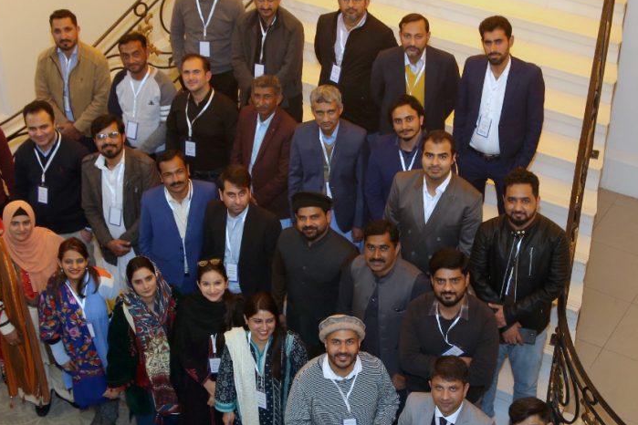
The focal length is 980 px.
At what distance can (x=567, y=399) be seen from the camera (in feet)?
18.3

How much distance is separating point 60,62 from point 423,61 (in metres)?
2.61

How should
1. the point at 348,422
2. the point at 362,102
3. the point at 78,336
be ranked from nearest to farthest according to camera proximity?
the point at 348,422
the point at 78,336
the point at 362,102

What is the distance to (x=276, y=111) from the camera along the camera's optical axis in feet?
20.1

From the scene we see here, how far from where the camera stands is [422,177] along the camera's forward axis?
17.9ft

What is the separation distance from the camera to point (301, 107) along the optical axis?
7115 millimetres

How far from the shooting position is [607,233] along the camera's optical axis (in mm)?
8233

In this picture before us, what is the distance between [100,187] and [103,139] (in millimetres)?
352

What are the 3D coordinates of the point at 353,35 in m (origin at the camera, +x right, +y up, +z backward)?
(0.23, 1.16, -6.51)

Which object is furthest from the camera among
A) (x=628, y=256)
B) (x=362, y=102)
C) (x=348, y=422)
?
(x=628, y=256)

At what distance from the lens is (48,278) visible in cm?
570

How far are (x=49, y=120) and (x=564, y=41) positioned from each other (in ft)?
12.4

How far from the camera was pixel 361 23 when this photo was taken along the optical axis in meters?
6.52

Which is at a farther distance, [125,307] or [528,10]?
[528,10]

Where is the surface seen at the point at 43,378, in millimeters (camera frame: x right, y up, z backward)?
(-1767, -1068, -6197)

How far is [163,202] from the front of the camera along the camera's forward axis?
583cm

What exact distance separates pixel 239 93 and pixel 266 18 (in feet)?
2.03

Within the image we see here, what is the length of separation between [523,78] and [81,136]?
313 cm

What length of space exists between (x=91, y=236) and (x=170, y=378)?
153 cm

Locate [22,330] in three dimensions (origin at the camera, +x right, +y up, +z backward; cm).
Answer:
(-184, -73, -601)

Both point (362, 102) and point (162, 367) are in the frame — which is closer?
point (162, 367)

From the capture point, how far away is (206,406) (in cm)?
561

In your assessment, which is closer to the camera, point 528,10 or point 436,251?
point 436,251
